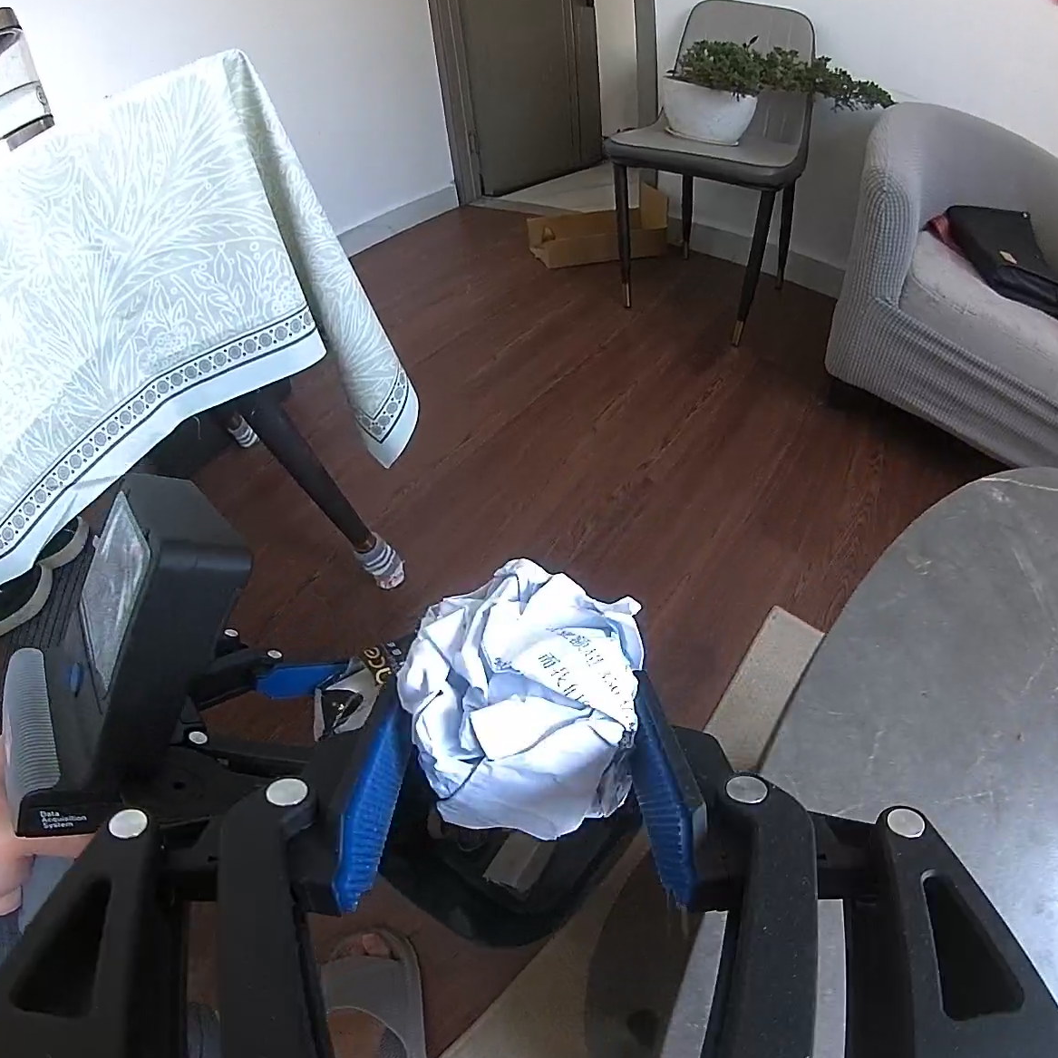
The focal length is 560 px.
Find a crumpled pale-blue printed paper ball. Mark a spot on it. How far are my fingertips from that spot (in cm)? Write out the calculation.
Where the fingertips would meet: at (520, 693), depth: about 12.9 cm
Crumpled pale-blue printed paper ball: at (527, 709), depth: about 9.7 cm
Ahead = object depth - fingertip depth = 9.7 - 12.9 = -3.2 cm
Right of the fingertips: about 0.1 cm
Down from the fingertips: about -0.6 cm
Straight-line distance = sqrt(ahead^2 + right^2 + down^2) = sqrt((-3.2)^2 + 0.1^2 + (-0.6)^2) = 3.3 cm
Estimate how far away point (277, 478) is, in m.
1.008
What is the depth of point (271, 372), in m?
0.416
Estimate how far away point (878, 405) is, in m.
0.991
